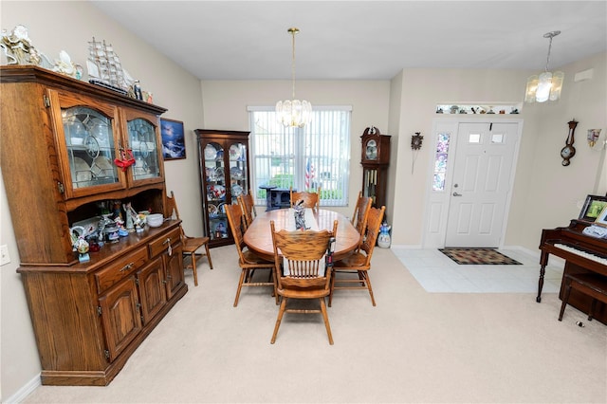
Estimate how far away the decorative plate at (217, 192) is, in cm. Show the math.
Edge pixels: (206, 192), (225, 192)
True span: about 31.7 cm
Span in pixels = 225 - 206 = 19 px
Focal length: about 240 px
Distance = focal length * true span / span in pixels = 240 * 31.7 / 19 = 400.4 cm
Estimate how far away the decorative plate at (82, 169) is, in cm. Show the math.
Edge pixels: (79, 157), (79, 182)
True span: about 16.4 cm
Span in pixels = 182 - 157 = 25 px
Distance = focal length * true span / span in pixels = 240 * 16.4 / 25 = 157.4 cm
